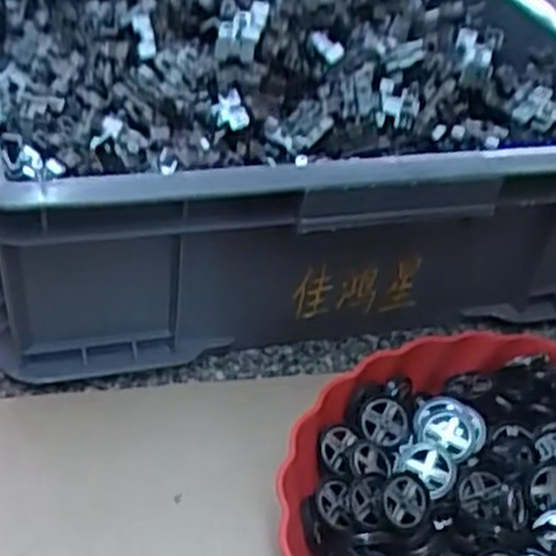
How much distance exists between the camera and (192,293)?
0.448 metres

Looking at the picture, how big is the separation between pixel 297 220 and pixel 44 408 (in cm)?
16.8

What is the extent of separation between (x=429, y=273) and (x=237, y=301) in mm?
118

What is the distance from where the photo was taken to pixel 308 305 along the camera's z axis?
0.486 metres

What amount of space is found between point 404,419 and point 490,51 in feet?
1.128

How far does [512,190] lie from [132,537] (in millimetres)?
264

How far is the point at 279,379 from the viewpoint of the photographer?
479 millimetres

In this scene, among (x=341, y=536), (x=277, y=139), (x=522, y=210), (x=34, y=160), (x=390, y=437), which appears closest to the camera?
(x=341, y=536)

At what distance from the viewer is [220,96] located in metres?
0.603

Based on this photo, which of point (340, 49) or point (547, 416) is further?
point (340, 49)

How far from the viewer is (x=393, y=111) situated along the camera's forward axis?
612mm

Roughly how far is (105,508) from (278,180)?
0.588 ft

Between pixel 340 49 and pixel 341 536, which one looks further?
pixel 340 49

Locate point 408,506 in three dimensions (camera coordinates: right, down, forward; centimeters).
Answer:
(6.1, 10.7, 38.0)

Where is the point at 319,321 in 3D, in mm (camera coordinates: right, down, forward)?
(24, 27, 499)

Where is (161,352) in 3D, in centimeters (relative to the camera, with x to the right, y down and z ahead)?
(-6.6, 4.2, 46.4)

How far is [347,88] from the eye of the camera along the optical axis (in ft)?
2.020

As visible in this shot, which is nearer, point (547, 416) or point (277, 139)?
point (547, 416)

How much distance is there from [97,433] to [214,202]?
14.0cm

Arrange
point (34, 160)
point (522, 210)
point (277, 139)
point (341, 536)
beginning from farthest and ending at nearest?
point (277, 139)
point (34, 160)
point (522, 210)
point (341, 536)

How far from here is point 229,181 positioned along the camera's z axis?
40.0 cm

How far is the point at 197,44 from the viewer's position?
2.157ft

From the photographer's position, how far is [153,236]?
1.327 feet
